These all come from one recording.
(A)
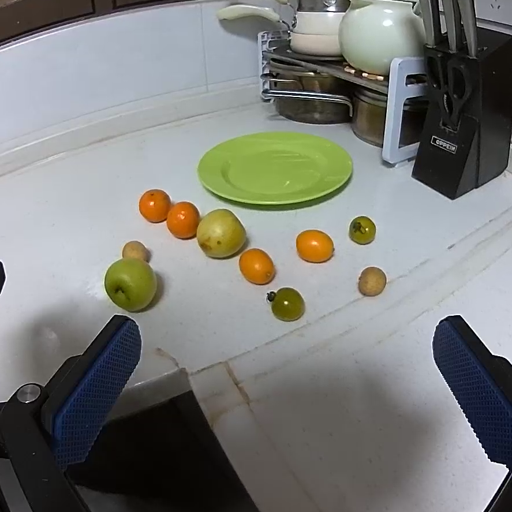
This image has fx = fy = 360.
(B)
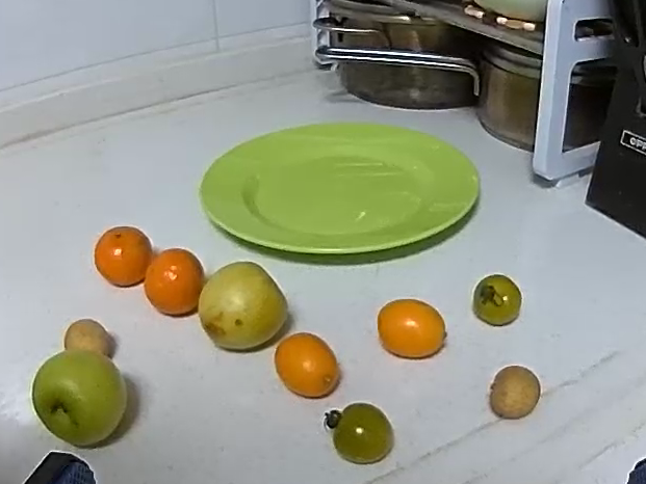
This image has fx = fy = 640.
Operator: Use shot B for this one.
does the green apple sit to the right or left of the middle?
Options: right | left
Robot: left
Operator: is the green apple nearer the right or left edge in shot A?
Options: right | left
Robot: left
